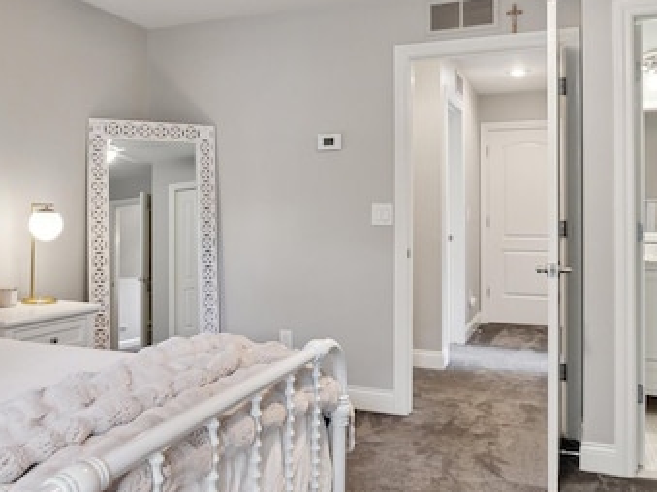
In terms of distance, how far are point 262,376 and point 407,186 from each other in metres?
2.51

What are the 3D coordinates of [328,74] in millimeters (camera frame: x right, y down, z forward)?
(-10, -1067, 3958)

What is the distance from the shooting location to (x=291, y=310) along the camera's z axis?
13.5 feet

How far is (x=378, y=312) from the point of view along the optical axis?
3.92 meters

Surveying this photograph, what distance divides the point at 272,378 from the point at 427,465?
1842 millimetres

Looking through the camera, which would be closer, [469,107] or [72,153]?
[72,153]

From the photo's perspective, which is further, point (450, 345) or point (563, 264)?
point (450, 345)

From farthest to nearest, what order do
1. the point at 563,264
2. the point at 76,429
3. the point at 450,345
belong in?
the point at 450,345 > the point at 563,264 > the point at 76,429

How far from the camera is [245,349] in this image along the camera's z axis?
1743 millimetres

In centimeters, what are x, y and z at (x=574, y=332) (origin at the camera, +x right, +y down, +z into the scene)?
(125, 44, 348)

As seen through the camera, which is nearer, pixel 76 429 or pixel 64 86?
pixel 76 429

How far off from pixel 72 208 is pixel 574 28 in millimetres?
2970

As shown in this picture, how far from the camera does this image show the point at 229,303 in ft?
13.8

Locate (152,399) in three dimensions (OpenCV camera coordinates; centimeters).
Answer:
(-35, 30, 124)

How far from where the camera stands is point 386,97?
3842 mm

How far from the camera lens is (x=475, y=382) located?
4.71 metres

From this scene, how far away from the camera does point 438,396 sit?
14.2ft

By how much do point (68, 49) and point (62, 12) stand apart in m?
0.21

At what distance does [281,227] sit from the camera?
13.4ft

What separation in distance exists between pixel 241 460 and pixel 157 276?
8.89 ft

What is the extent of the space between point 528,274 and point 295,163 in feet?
12.2

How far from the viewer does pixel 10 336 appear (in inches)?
108

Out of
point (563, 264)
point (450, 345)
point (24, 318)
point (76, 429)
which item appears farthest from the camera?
point (450, 345)
